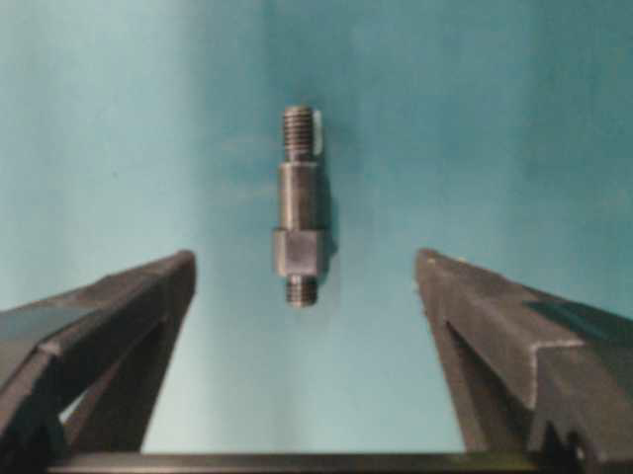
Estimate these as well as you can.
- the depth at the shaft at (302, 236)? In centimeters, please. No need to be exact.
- I'd say 21 centimeters.
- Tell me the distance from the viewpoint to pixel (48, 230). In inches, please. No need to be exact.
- 9 inches or so.
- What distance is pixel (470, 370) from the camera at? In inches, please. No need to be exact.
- Somewhere near 5 inches.
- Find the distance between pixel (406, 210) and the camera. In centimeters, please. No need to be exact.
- Around 22 centimeters.
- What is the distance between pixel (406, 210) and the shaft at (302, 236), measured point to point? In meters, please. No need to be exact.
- It's about 0.04 meters.
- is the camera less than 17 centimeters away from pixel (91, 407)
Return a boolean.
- true
